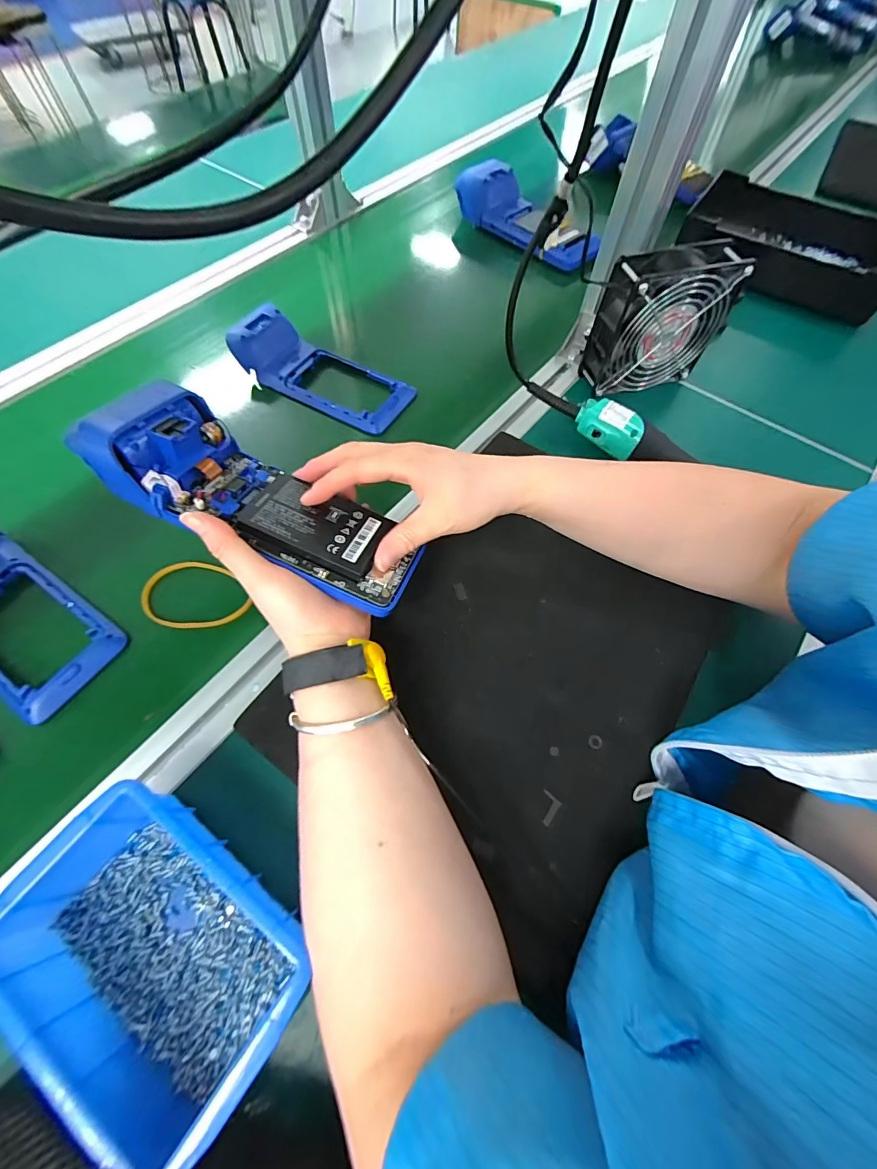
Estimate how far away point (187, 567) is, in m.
0.349
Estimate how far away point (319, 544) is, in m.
0.269
